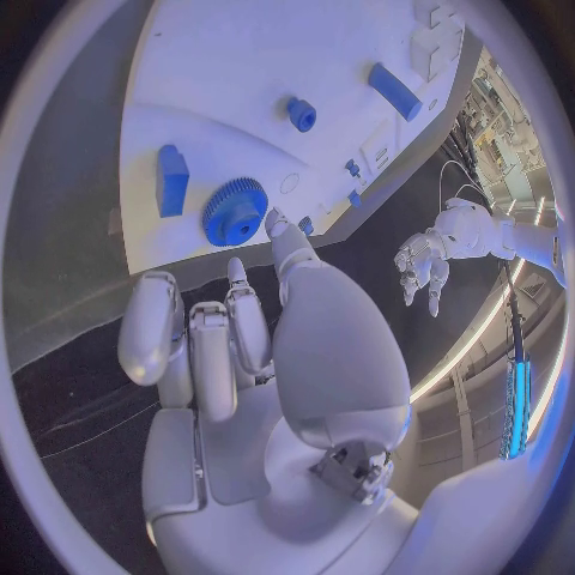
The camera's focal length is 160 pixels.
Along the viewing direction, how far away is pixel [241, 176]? 11.1 cm.
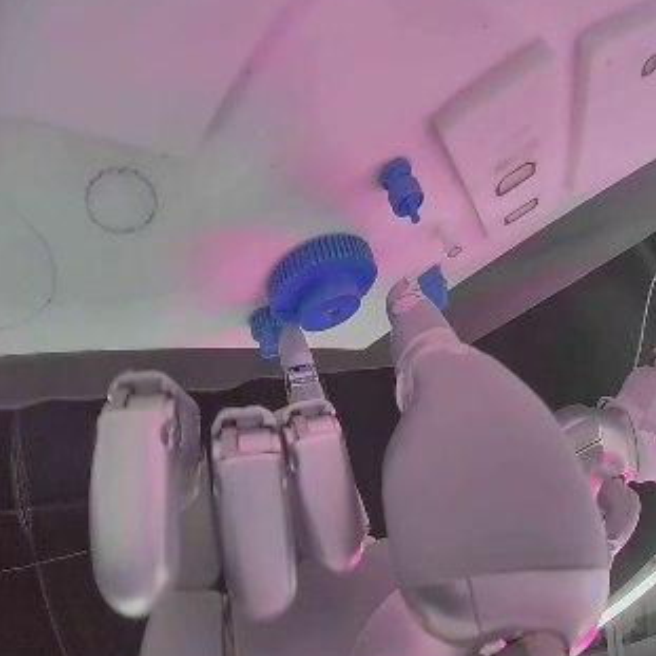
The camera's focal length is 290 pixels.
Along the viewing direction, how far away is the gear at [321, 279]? 14.0 cm.
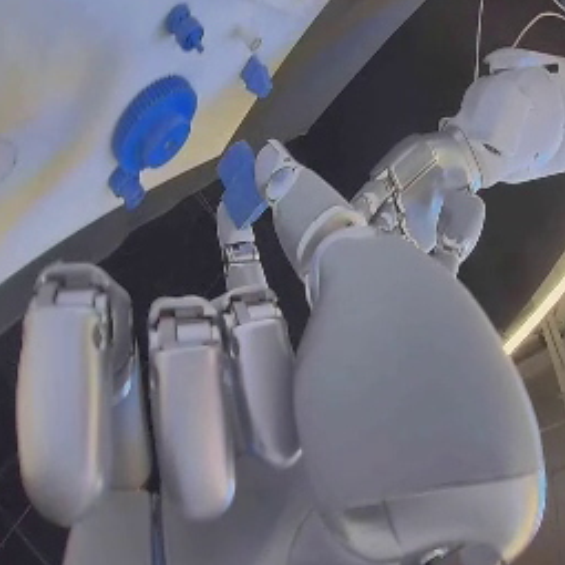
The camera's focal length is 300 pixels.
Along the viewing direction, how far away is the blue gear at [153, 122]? 15.8 cm.
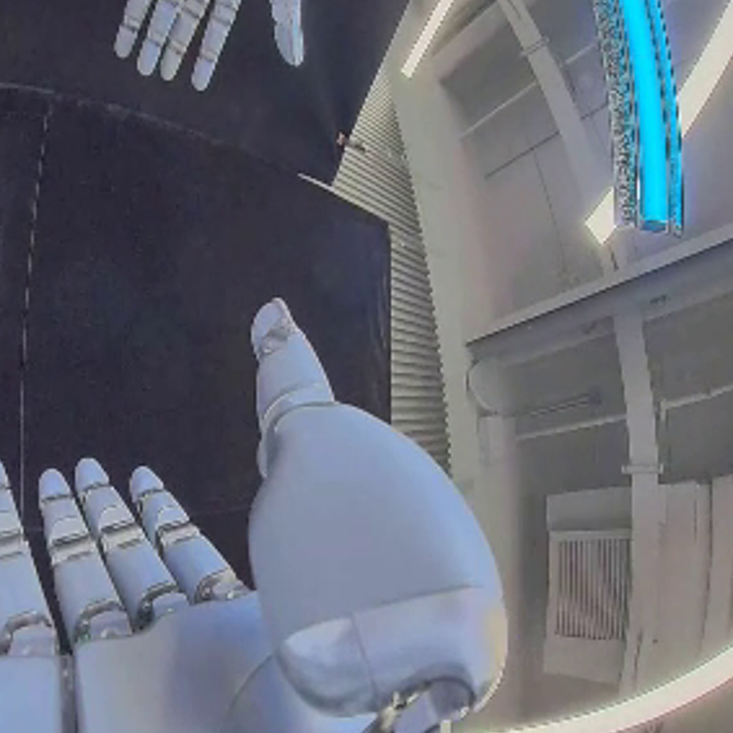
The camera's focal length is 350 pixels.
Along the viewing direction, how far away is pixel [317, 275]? 102.8 cm.
